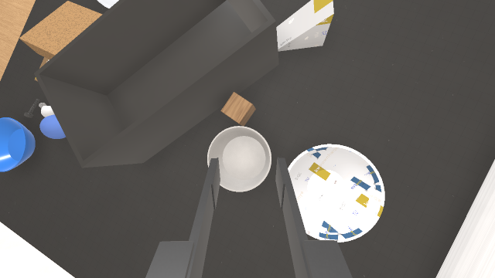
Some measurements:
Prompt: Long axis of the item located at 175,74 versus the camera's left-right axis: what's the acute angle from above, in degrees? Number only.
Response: 34

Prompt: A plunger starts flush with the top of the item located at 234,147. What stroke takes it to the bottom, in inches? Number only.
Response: 1.7

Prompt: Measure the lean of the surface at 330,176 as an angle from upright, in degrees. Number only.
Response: 90

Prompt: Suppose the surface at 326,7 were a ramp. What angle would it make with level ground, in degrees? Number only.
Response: 45

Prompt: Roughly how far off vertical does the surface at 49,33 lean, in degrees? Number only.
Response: 68

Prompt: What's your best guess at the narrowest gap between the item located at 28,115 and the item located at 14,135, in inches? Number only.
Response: 0.7

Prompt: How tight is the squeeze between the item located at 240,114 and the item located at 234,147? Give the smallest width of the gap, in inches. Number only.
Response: 0.2

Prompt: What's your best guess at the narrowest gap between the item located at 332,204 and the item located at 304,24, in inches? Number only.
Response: 6.9

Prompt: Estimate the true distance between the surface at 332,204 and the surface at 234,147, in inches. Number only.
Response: 7.5

